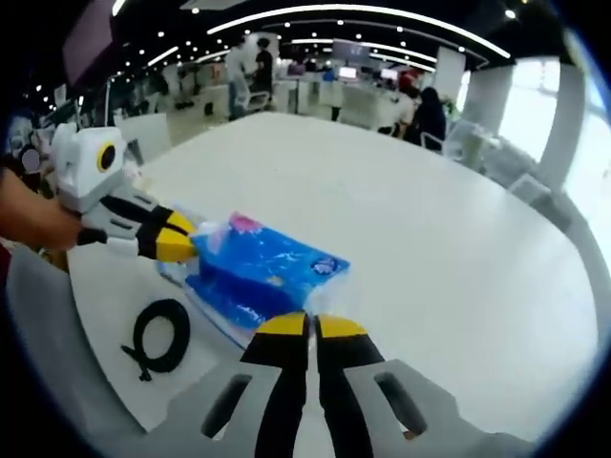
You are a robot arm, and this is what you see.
The point at (261, 253) appears at a camera distance of 0.17 meters.
The point at (232, 116) appears at a camera distance of 3.08 meters.
The point at (450, 155) appears at a camera distance of 1.89 meters.
The point at (419, 81) appears at a camera distance of 3.70 meters.
The point at (170, 289) appears at a camera distance of 0.25 meters.
The point at (387, 99) appears at a camera distance of 1.72 meters.
The direct distance between the point at (232, 116) and the point at (261, 253) works out to 3.76 meters.
The point at (388, 292) sits 0.28 meters from the camera.
